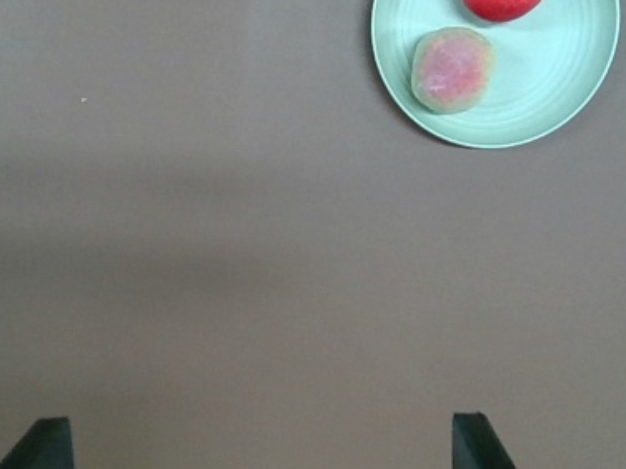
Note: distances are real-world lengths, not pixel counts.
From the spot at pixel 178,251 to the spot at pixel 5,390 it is 24.0 centimeters.
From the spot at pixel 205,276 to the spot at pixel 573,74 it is 40.3 centimeters.
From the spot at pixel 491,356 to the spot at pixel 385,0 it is 36.4 centimeters.
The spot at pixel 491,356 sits 65.8 centimeters from the camera.
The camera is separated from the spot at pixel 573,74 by 59.3 centimeters.
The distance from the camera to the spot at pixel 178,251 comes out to 64.1 centimeters.
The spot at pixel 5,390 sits 67.7 centimeters from the camera.
